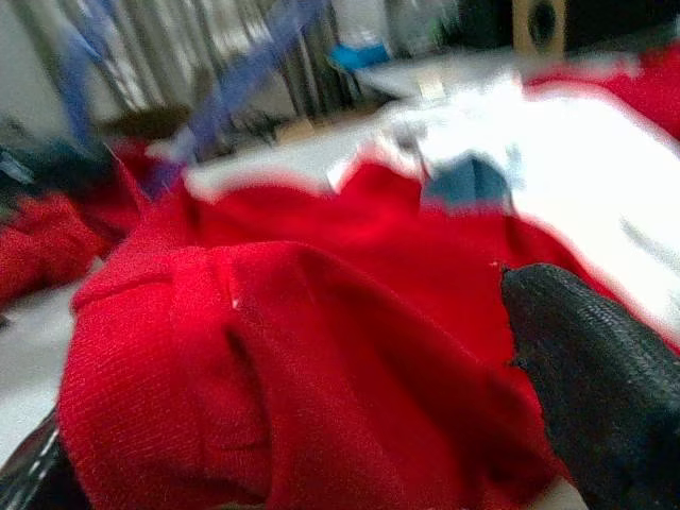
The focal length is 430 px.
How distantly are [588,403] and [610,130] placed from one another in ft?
1.335

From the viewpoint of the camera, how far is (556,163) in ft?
1.222

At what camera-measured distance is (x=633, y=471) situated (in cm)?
6.2

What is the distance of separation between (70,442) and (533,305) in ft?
0.266

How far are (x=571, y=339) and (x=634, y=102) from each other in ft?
1.464

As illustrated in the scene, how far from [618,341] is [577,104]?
0.449 metres

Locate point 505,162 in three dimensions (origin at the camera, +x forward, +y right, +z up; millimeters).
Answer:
(407, 159, 82)

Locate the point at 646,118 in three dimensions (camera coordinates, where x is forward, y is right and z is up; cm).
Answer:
(39.7, 28.6, 12.0)

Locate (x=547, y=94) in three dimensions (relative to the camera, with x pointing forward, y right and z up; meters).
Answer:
(0.476, 0.234, 0.172)

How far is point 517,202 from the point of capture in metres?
0.353

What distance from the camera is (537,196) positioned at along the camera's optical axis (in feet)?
1.146

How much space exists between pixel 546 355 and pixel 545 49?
1.155m

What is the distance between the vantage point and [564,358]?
7.5 centimetres

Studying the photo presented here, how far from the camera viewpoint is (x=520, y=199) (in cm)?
35.4

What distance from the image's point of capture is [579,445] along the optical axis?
72 mm

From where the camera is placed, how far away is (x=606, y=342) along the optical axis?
6.7 cm

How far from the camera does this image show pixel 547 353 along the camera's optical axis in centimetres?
8.1

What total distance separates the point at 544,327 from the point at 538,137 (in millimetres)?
387
